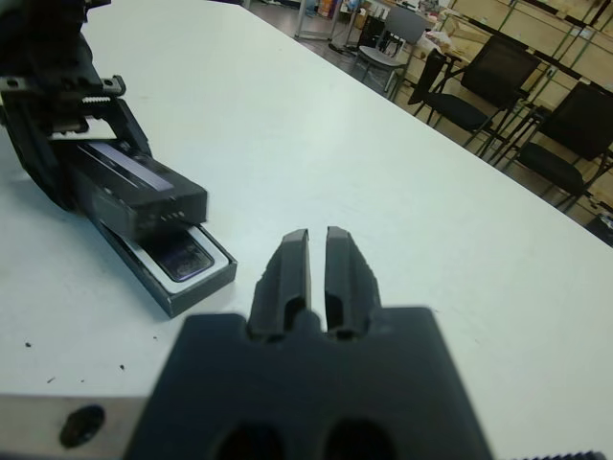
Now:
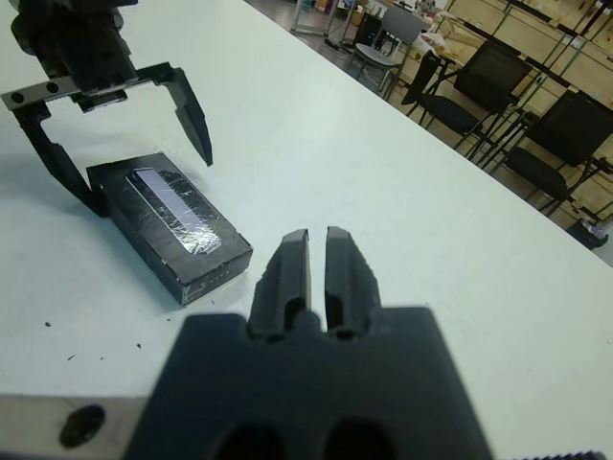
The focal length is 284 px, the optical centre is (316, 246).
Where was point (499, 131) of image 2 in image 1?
[510, 127]
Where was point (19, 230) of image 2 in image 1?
[5, 246]
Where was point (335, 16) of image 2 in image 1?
[338, 21]
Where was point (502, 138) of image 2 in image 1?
[513, 134]
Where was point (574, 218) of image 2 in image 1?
[592, 214]
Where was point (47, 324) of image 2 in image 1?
[27, 344]
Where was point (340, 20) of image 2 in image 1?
[343, 24]
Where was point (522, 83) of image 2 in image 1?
[531, 77]
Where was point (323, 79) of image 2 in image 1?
[324, 81]
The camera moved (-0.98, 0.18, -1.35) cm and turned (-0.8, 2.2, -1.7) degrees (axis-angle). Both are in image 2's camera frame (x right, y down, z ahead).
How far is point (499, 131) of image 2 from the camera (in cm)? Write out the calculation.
Match in image 1: (510, 127)
Lens distortion: small
Without the rotation = (510, 127) rotated by (0.8, -2.2, 1.7) degrees = (499, 131)
Disparity in x = 499 − 499 = 0 px, too small to triangulate
Depth by eye ≈ 219.4 cm
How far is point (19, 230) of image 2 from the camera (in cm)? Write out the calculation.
Match in image 1: (5, 246)
Lens distortion: too large to triangulate
Depth by eye ≈ 17.3 cm
